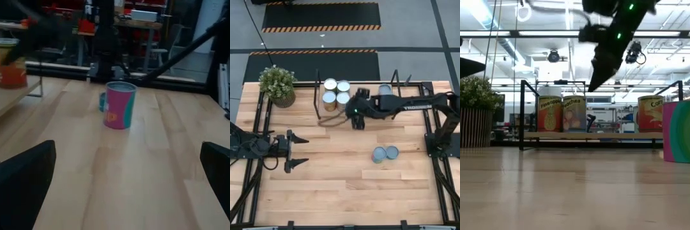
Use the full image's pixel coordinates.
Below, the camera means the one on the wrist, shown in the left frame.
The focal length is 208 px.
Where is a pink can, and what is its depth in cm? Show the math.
Pixel: (118, 105)
Endpoints: (116, 129), (122, 82)
Span in the image = sqrt((122 - 116)**2 + (129 - 82)**2) = 47 px
Actual span ~ 9.9 cm
Depth = focal length * actual span / span in the image = 208 * 9.9 / 47 = 43.8 cm
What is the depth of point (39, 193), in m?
0.087
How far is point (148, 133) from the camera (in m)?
0.432
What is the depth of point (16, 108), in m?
0.473
